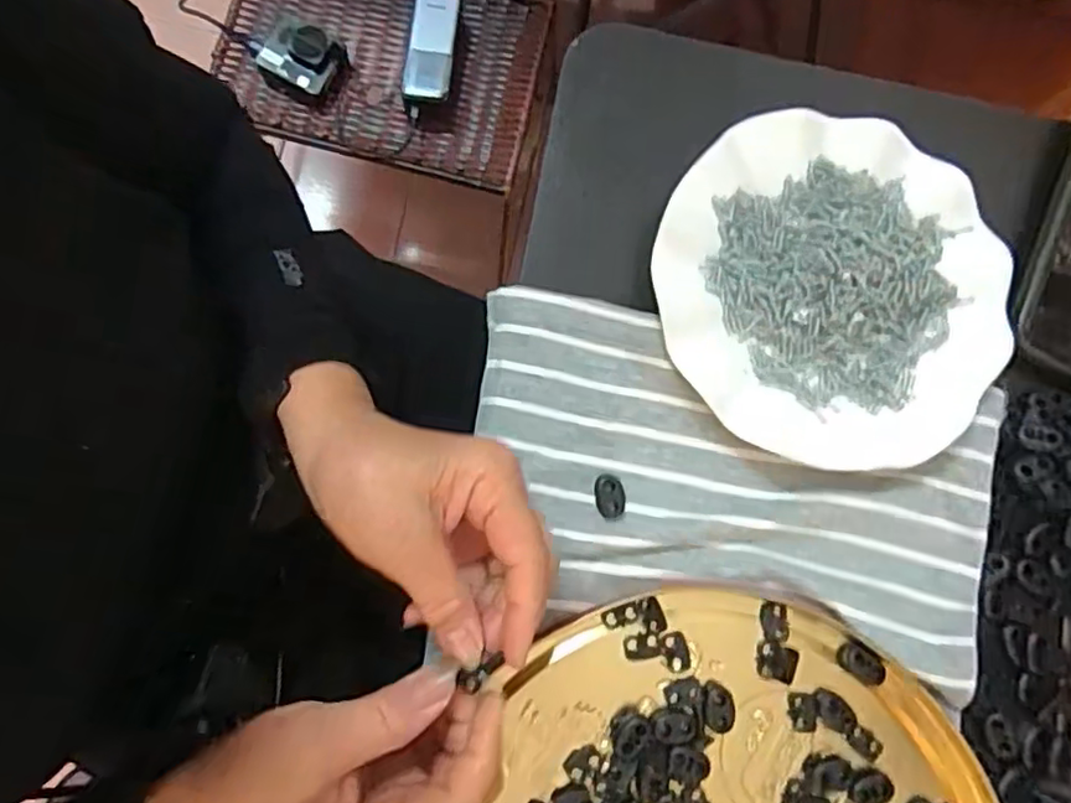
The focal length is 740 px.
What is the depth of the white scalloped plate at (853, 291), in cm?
39.1
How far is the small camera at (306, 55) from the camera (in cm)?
84.9
